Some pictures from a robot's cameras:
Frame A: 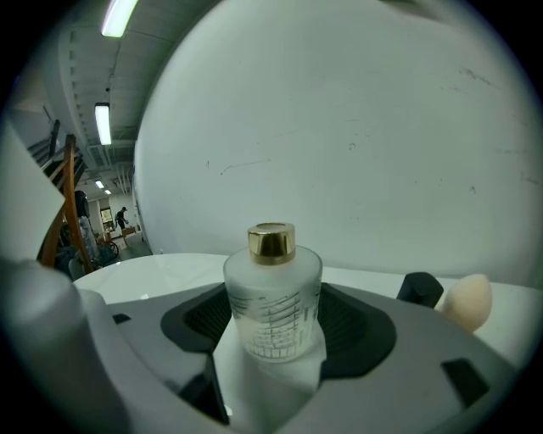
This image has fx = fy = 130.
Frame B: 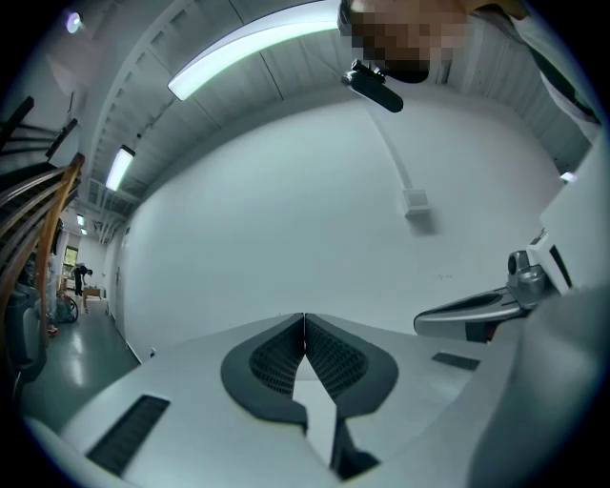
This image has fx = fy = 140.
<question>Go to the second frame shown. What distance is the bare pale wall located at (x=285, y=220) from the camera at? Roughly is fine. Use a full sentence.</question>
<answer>The distance from the camera to the bare pale wall located at (x=285, y=220) is 587 millimetres.</answer>
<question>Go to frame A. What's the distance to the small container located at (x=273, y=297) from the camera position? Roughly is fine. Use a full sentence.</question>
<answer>The small container located at (x=273, y=297) sits 62 millimetres from the camera.</answer>
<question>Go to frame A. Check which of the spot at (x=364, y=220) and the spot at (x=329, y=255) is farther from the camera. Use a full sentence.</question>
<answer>Seen from the camera, of the spot at (x=364, y=220) and the spot at (x=329, y=255) the further one is the spot at (x=329, y=255).</answer>
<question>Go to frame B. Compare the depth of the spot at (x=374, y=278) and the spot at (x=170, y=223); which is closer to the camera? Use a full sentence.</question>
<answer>Between the spot at (x=170, y=223) and the spot at (x=374, y=278), the nearer to the camera turns out to be the spot at (x=374, y=278).</answer>
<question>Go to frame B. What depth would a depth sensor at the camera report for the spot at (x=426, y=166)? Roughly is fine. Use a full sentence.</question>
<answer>The image puts the spot at (x=426, y=166) at a depth of 470 millimetres.</answer>
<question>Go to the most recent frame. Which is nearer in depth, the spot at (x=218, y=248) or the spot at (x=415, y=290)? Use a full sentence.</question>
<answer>The nearer to the camera, of the spot at (x=218, y=248) and the spot at (x=415, y=290), is the spot at (x=415, y=290).</answer>
